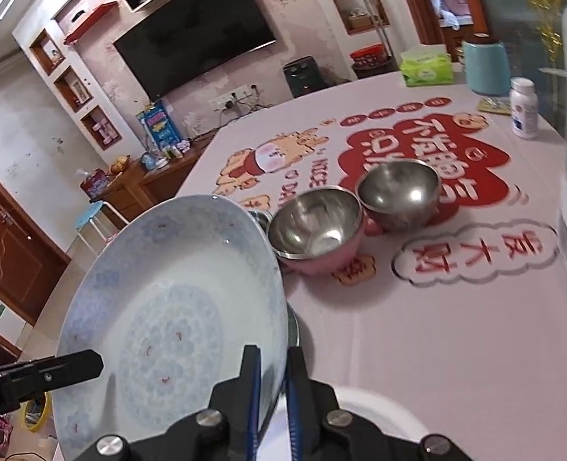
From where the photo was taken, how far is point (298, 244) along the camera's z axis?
0.41m

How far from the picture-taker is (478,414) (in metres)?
0.21

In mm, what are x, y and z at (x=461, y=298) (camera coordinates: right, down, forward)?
(189, 67, 298)

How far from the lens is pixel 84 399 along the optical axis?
0.15 meters

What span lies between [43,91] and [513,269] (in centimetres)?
449.6

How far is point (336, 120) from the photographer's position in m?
0.74

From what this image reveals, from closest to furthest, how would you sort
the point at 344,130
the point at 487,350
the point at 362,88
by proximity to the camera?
the point at 487,350 < the point at 344,130 < the point at 362,88

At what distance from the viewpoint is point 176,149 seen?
7.742 ft

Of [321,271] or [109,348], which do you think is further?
[321,271]

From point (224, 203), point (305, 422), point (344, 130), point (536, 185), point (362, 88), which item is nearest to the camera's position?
point (305, 422)

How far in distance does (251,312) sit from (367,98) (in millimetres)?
779

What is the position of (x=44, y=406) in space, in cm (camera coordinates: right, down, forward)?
(-116.9, 81.3, 106.5)

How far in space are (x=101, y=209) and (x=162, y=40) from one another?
147.7cm

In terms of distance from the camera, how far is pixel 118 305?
192 millimetres

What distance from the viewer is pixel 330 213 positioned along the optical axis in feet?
1.34

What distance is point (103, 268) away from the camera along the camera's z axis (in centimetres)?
19.5

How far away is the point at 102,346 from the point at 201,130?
2.53 metres

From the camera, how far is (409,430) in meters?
0.21

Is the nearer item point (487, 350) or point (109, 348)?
point (109, 348)

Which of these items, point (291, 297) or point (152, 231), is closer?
point (152, 231)

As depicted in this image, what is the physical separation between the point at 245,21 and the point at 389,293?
6.909 ft

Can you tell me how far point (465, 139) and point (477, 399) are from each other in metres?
0.44

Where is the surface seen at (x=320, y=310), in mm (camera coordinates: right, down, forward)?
(43, 93, 365)
